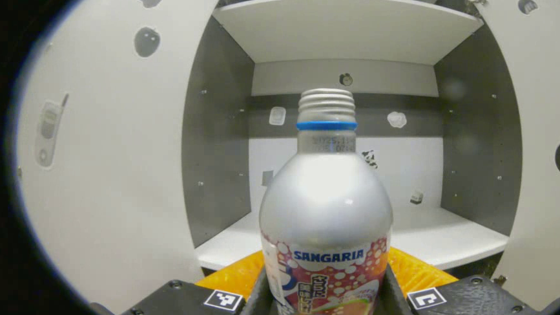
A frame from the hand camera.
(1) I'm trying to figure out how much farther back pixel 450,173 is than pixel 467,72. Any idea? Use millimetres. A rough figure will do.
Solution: by 103 mm
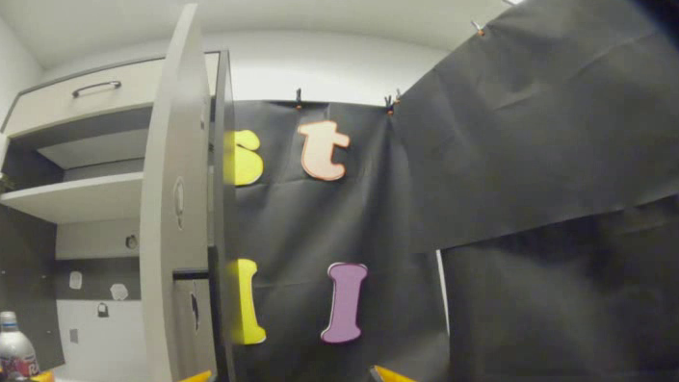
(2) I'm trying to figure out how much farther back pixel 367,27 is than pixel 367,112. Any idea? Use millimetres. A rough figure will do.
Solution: by 848 mm
